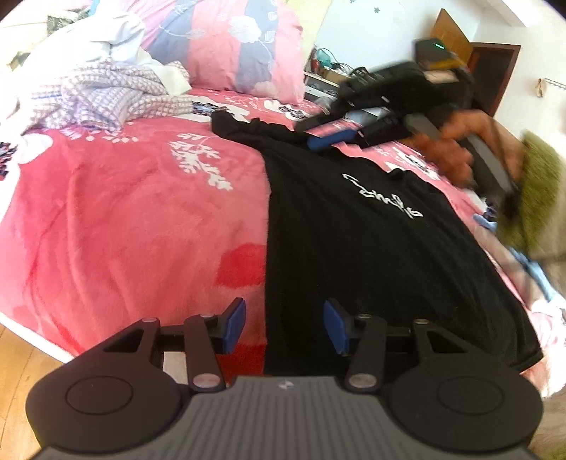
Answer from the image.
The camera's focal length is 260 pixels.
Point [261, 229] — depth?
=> 237 mm.
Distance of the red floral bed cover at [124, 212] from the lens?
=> 190 mm.
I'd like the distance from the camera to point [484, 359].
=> 57 mm.
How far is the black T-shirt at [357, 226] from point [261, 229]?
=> 131 mm.
